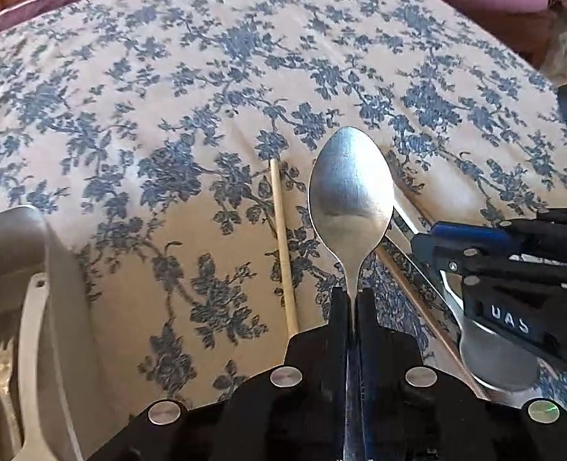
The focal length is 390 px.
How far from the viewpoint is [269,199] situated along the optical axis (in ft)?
0.86

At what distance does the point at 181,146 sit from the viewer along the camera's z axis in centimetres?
29.3

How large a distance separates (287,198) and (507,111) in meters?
0.24

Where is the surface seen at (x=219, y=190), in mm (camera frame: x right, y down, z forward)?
(-44, -26, 267)

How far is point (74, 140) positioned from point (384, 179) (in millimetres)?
280

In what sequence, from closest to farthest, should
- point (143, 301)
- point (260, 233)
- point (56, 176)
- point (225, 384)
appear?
point (225, 384) < point (143, 301) < point (260, 233) < point (56, 176)

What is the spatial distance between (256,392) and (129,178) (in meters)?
0.23

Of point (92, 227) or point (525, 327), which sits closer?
point (525, 327)

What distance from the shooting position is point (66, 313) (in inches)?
6.84

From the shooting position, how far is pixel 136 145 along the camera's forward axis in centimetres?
29.3

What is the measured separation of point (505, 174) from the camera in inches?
10.74

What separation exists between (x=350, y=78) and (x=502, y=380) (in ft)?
0.94

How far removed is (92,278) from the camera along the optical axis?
8.97 inches

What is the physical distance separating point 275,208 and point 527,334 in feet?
0.56

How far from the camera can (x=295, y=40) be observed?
15.26 inches

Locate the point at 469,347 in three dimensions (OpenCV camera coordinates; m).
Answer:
(0.101, 0.067, 0.193)

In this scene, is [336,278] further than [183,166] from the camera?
No

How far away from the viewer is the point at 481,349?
19.2 cm

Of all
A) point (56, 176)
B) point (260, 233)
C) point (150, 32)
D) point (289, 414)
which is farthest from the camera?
point (150, 32)

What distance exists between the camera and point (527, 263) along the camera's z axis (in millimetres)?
150

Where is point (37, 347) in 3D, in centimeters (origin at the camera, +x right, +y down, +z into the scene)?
(-13.5, 6.4, 17.5)

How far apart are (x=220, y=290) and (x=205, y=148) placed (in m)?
0.12

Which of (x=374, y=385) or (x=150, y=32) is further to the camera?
(x=150, y=32)
